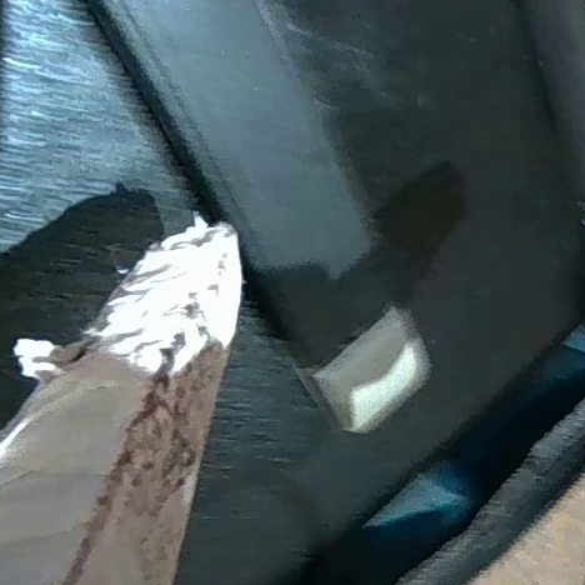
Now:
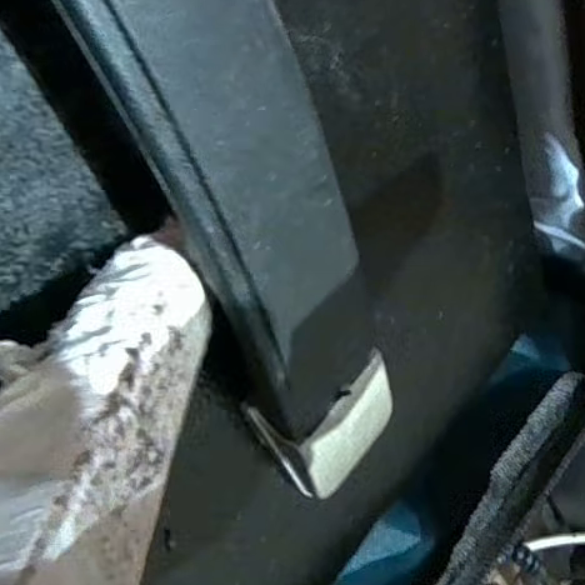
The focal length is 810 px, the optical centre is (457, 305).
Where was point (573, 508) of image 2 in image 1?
out of view
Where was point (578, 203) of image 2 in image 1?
out of view
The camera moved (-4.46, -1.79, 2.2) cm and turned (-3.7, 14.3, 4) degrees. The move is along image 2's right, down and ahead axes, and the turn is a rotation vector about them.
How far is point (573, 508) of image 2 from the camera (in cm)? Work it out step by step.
In image 1: out of view, so can't triangulate
Depth by eye ≈ 56.2 cm
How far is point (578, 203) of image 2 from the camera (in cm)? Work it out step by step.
In image 1: out of view, so can't triangulate
Depth by eye ≈ 22.3 cm
